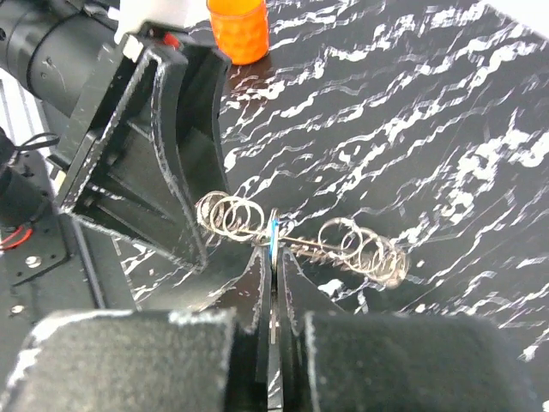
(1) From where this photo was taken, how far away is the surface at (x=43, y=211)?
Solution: 425 millimetres.
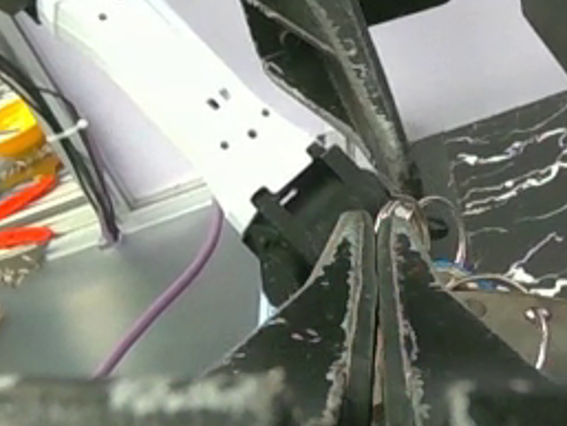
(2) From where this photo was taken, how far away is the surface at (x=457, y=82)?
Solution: 827 millimetres.
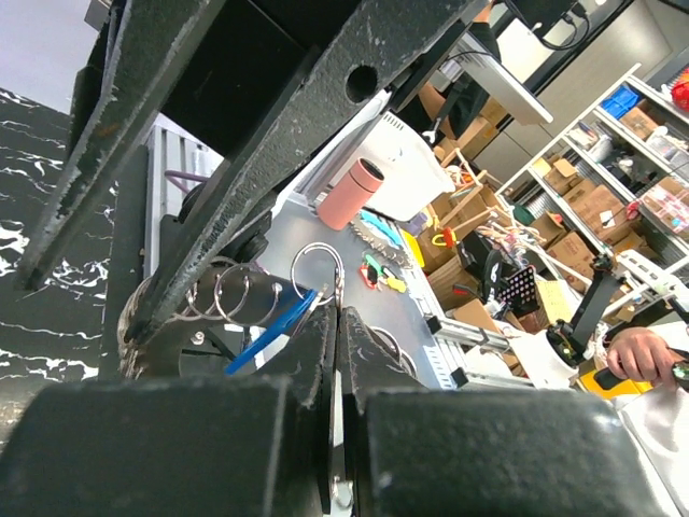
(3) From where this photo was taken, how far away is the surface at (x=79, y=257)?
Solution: 426 millimetres.
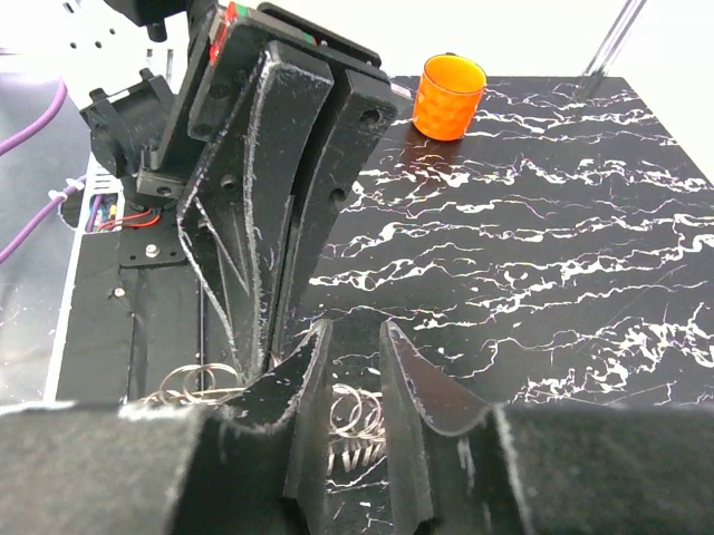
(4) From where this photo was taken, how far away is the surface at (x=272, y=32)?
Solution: 131 millimetres.
